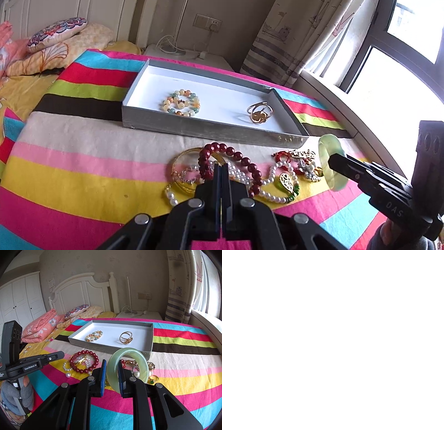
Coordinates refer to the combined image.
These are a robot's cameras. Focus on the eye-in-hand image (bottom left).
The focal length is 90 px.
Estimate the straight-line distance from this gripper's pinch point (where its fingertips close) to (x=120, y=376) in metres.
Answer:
0.047

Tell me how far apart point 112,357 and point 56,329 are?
121.4 cm

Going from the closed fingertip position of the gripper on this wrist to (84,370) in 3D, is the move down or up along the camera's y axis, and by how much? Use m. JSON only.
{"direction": "down", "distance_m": 0.036}

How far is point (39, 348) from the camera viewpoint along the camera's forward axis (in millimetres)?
672

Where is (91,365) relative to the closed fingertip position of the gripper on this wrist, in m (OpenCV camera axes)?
(-0.055, 0.026, 0.083)

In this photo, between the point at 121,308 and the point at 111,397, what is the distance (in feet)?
3.671

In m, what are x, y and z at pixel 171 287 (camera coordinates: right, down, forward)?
(0.550, -0.499, 0.527)

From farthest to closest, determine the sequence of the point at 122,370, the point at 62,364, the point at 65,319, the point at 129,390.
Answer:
the point at 65,319
the point at 62,364
the point at 122,370
the point at 129,390

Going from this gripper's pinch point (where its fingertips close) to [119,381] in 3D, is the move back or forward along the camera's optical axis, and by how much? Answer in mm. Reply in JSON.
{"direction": "back", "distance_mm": 49}

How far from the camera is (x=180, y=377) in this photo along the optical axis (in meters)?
0.136

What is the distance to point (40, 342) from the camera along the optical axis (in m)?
0.772

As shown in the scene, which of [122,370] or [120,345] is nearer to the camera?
[122,370]

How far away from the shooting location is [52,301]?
1364 mm

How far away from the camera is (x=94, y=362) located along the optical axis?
221 millimetres

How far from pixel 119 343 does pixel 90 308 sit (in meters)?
0.949

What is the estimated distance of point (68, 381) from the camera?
17.8 centimetres

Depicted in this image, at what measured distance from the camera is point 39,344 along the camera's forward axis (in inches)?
28.99

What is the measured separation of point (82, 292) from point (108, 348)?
1224 mm

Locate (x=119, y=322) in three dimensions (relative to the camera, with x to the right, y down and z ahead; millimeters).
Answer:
(32, -82, 364)

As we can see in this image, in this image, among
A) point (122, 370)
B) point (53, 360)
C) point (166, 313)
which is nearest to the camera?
point (122, 370)

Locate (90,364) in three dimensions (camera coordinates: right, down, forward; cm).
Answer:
(-5.6, 6.1, 21.5)

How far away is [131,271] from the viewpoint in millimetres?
764

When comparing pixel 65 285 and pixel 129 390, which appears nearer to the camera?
pixel 129 390

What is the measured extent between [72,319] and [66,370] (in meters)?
0.872

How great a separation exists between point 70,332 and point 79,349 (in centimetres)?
19.2

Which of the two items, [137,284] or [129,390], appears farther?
[137,284]

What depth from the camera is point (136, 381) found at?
2.84 inches
